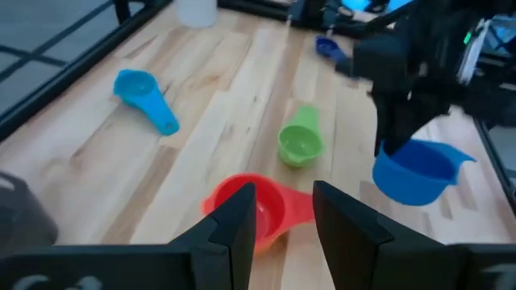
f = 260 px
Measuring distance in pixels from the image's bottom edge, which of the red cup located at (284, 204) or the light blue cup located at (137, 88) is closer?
the red cup
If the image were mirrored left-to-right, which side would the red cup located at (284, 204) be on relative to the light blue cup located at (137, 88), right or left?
left
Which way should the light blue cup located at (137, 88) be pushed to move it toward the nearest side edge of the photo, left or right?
left
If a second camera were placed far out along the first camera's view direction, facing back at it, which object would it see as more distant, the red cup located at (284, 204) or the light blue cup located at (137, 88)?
the red cup
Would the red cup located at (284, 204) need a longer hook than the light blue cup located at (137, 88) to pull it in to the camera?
no
